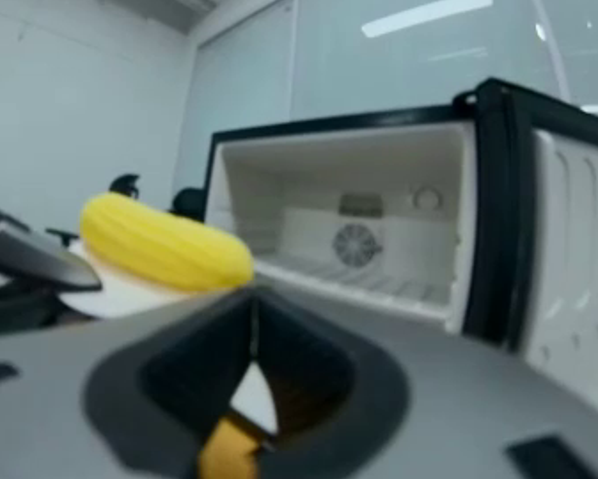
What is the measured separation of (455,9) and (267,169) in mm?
980

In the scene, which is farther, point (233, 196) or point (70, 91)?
point (70, 91)

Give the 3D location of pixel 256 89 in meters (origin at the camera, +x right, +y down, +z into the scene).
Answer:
(-0.222, -0.831, 1.318)

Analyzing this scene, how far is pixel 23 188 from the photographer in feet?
3.90

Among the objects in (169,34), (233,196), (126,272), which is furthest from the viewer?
(169,34)

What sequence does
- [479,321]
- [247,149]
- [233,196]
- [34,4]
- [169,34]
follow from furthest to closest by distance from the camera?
[169,34]
[34,4]
[233,196]
[247,149]
[479,321]

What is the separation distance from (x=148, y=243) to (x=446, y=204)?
1.407ft

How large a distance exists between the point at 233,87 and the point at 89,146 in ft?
3.77

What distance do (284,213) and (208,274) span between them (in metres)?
0.43

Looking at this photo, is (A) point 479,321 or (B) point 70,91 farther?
(B) point 70,91

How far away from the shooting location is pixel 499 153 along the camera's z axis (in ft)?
0.62

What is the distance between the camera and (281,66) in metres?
1.21

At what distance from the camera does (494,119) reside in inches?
7.30

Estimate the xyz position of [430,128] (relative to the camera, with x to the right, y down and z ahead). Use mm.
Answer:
(137, -104, 247)

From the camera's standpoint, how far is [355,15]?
946 millimetres

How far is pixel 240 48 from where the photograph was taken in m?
1.41

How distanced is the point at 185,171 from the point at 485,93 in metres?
1.87

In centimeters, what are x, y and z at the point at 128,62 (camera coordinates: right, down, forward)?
(-135.4, -135.8, 153.3)

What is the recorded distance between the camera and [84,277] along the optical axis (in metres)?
0.12

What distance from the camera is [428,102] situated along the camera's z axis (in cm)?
83.6

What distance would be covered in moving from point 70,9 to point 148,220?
2.47 meters

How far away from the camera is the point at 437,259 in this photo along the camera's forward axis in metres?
0.43
